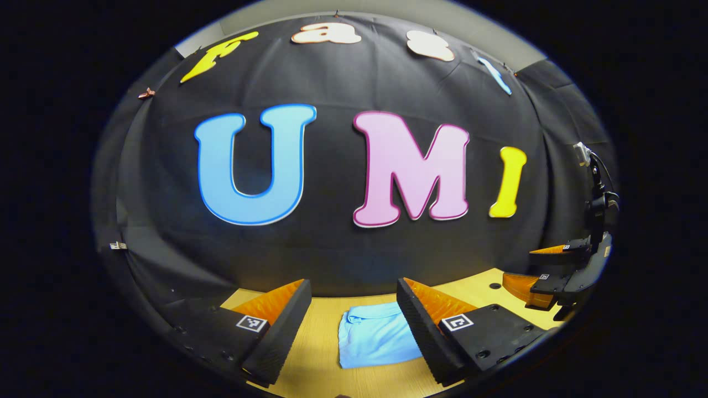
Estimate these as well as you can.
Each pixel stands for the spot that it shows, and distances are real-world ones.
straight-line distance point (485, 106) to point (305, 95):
23.0 in
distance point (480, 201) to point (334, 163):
17.4 in
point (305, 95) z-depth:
13.9 in
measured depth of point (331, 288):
18.5 in
